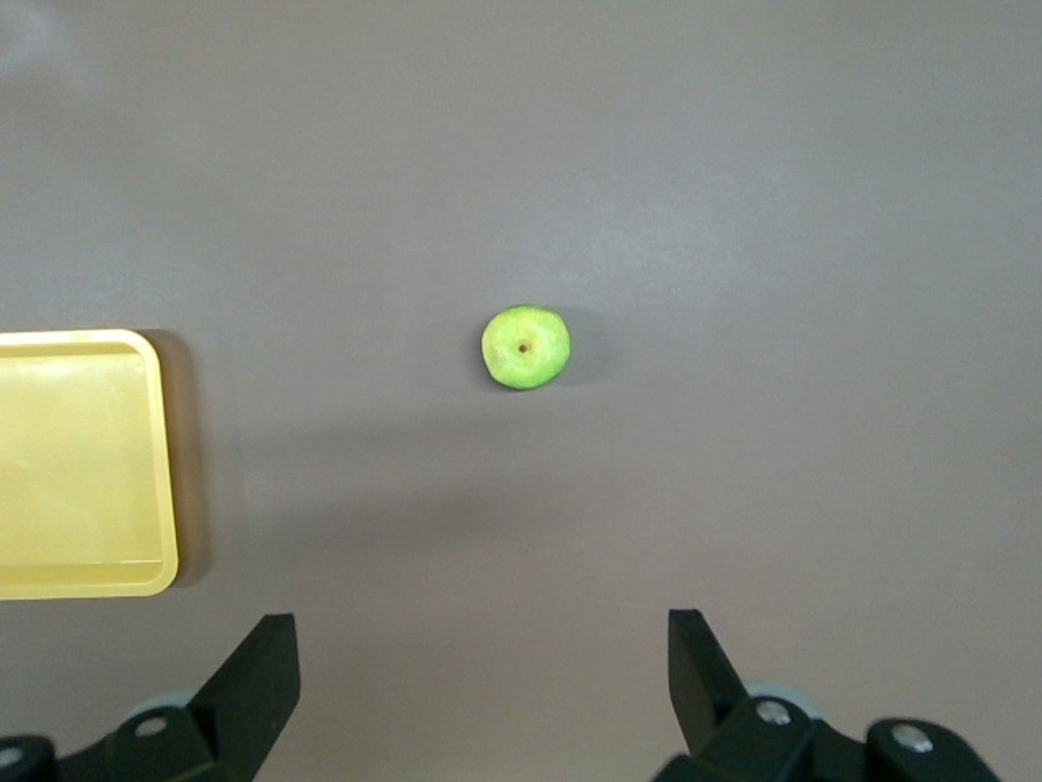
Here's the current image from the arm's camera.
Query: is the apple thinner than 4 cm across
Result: no
